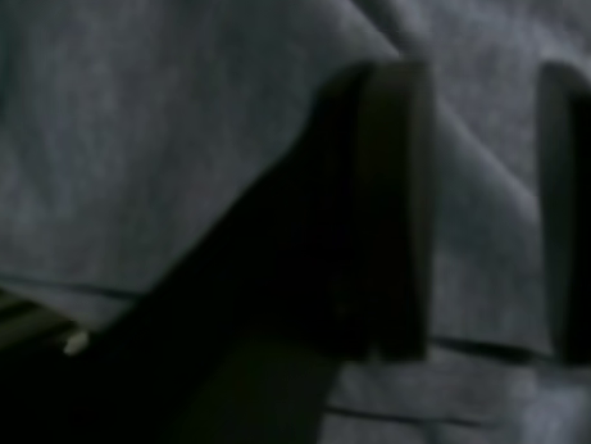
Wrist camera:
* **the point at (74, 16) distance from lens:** 228 mm
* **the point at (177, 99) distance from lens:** 225 mm
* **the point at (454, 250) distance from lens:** 214 mm
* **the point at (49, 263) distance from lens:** 239 mm
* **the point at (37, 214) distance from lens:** 238 mm
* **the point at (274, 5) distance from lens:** 214 mm
